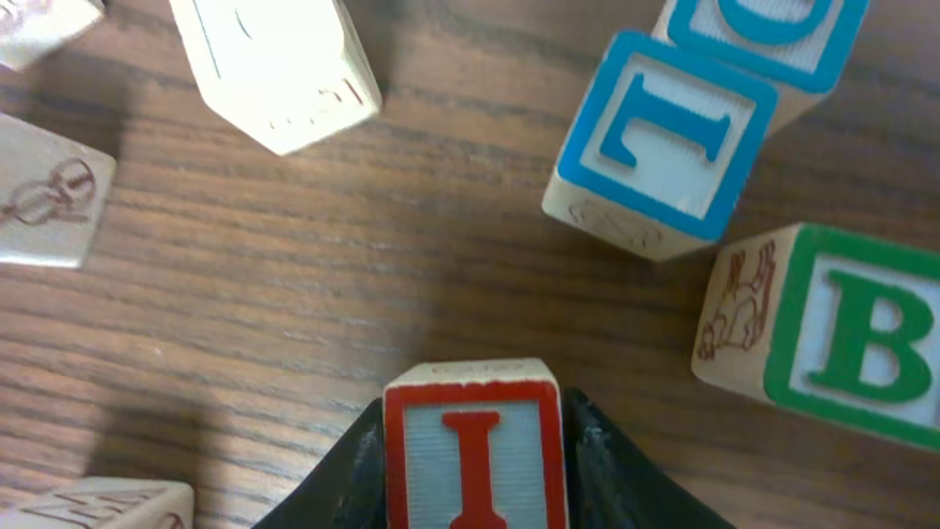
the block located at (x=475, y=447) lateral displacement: right 0.2 cm
